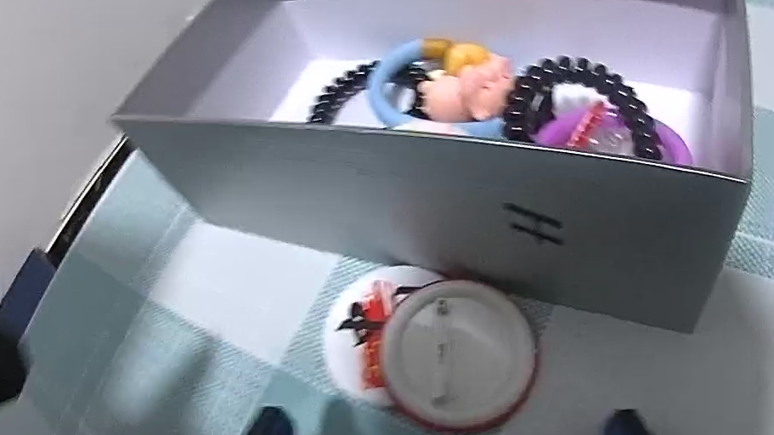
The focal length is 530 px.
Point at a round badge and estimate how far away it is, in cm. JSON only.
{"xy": [459, 349], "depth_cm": 13.5}
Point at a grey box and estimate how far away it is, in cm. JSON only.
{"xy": [609, 234], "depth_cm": 10.4}
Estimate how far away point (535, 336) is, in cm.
14.0
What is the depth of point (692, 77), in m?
0.16
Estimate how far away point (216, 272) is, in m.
0.18
